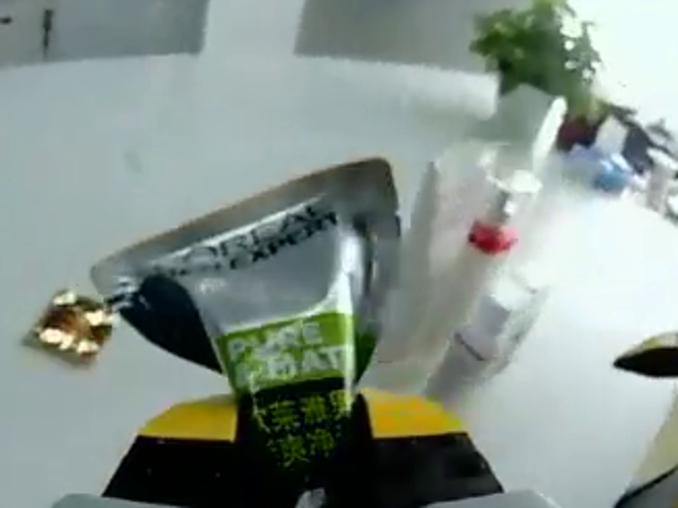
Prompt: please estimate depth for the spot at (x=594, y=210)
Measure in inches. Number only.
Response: 27.7

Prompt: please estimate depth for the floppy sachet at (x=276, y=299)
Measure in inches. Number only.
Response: 4.7

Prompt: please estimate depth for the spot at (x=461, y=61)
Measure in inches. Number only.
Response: 97.1

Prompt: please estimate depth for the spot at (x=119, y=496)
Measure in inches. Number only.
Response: 2.6

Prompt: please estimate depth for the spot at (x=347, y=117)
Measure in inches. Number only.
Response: 31.3

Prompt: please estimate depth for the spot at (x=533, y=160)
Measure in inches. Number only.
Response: 33.4

